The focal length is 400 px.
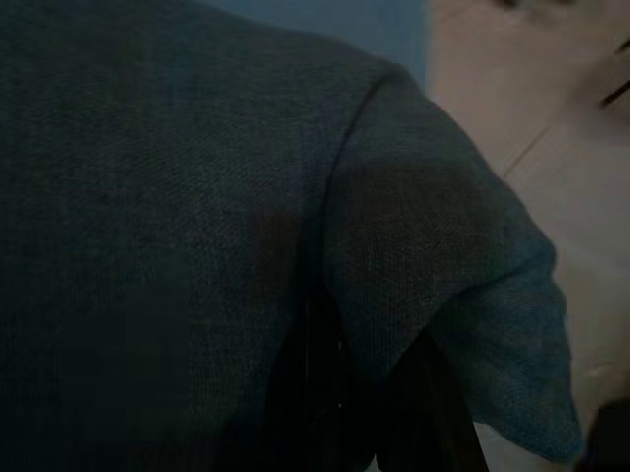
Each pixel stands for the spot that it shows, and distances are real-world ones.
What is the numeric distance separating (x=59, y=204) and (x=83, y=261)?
0.46 inches

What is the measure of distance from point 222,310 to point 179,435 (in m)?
0.025

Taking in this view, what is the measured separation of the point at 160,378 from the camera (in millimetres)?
79

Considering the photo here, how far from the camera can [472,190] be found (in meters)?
0.088

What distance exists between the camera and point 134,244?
0.271 feet

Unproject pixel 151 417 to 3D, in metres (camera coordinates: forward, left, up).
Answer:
(0.077, 0.032, -0.036)

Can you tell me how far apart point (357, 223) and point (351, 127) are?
0.107ft

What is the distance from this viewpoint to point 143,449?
0.251ft

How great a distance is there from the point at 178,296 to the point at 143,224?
17 millimetres

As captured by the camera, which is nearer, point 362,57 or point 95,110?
point 95,110

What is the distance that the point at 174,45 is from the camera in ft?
0.324

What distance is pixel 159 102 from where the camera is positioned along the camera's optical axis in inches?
3.70

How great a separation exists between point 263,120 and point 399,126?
0.035 meters

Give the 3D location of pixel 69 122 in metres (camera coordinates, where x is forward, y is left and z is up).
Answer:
(0.080, 0.049, 0.022)

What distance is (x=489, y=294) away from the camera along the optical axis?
0.082 meters

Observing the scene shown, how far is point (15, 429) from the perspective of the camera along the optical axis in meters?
0.080

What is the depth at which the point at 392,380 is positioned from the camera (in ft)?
0.220

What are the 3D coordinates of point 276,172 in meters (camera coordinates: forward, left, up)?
(0.099, 0.010, 0.014)

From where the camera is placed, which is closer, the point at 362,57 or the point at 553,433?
the point at 553,433

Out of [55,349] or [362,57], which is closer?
[55,349]

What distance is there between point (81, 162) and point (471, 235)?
79mm
